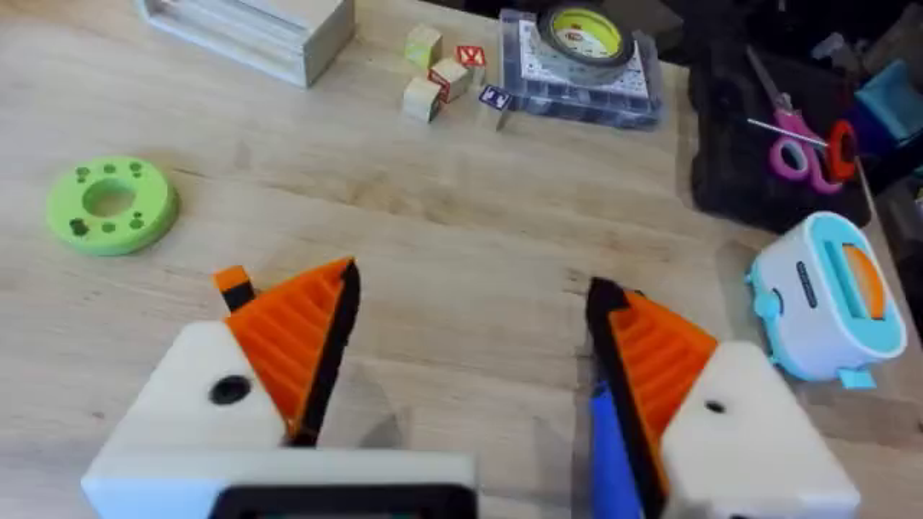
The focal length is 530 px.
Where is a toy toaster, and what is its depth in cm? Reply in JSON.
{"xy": [822, 294], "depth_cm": 43.0}
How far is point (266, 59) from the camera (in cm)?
54.0
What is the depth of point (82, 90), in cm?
49.0
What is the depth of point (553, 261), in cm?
49.9
